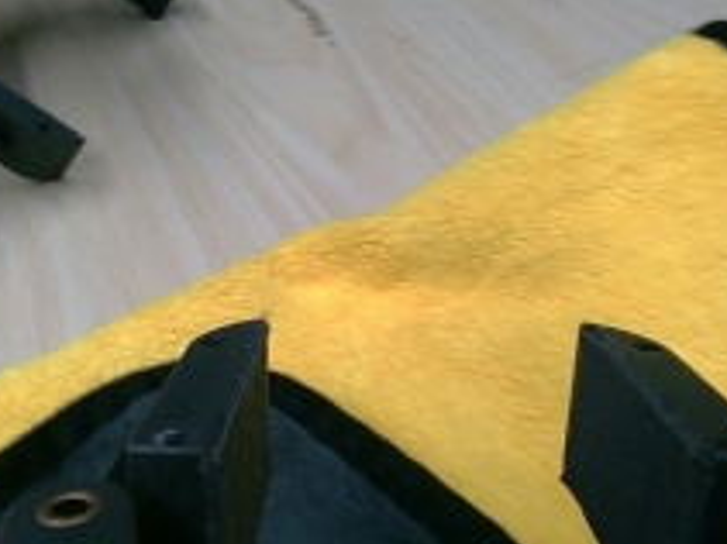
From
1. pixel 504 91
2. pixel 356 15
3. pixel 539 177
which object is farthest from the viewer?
pixel 356 15

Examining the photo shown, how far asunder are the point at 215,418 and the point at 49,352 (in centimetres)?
13.7

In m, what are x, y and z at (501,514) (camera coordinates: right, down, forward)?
(0.028, 0.050, 0.150)

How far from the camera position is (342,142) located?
24.0 cm

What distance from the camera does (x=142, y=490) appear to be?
6.9 centimetres

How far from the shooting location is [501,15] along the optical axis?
0.278 meters

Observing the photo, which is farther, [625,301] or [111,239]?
[111,239]

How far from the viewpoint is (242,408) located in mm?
82

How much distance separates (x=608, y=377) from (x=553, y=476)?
71mm

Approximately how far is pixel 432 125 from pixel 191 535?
0.625 ft

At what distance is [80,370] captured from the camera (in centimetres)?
17.6

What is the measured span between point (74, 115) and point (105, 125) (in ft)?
0.049

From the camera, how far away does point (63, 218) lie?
0.749ft

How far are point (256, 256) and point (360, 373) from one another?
0.148 feet

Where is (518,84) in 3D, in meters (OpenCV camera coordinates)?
(0.051, -0.061, 0.252)

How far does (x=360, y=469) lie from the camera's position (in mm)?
153

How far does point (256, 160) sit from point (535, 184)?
0.090m

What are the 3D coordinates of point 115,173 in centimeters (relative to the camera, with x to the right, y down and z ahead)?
(-7.9, -3.1, 24.0)

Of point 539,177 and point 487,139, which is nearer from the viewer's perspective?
point 539,177

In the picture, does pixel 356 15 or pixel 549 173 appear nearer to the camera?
pixel 549 173

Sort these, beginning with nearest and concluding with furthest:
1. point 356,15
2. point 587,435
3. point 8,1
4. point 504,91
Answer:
point 587,435 < point 504,91 < point 356,15 < point 8,1

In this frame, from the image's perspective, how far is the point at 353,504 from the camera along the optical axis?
0.149m

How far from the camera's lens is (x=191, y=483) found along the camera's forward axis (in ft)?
0.224
